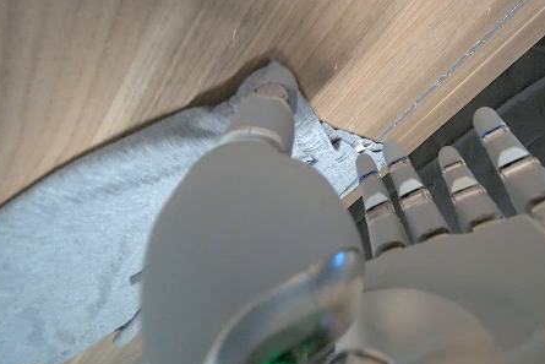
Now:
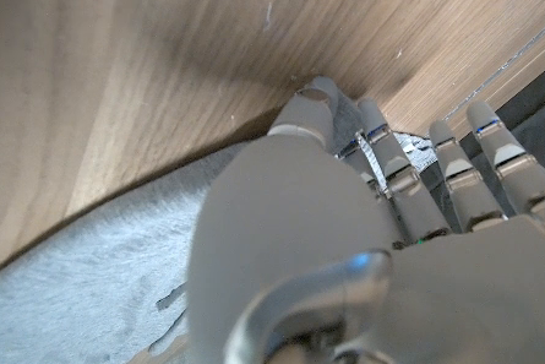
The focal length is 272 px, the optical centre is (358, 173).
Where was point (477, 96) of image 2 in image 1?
[418, 107]
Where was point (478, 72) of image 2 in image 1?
[413, 86]
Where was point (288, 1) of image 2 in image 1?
[245, 28]
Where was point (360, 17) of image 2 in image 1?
[299, 40]
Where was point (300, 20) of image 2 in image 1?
[254, 40]
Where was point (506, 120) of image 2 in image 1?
[452, 131]
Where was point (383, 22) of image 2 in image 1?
[318, 44]
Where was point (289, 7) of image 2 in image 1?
[246, 32]
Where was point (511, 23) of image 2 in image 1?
[430, 49]
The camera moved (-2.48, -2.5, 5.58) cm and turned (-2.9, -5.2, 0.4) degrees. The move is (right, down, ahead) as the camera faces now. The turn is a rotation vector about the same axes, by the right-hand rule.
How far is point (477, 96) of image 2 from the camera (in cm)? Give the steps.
In image 1: (418, 107)
Lens distortion: small, but non-square pixels can throw off triangulation
Depth ~ 37.5 cm
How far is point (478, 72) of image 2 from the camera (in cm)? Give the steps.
In image 1: (413, 86)
Lens distortion: small, but non-square pixels can throw off triangulation
Depth ~ 29.4 cm
